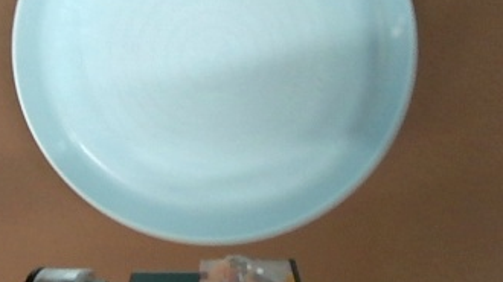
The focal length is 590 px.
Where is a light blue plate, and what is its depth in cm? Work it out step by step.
Position in the image: (214, 35)
Opposite edges: (12, 48), (415, 48)
Apparent size = 415 - 12 = 403 px
Physical size ≈ 18.4 cm
Depth = focal length × physical size / apparent size = 590 × 18.4 / 403 = 26.9 cm
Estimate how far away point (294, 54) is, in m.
0.28
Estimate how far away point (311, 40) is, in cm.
28.0
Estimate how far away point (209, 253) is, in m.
0.33
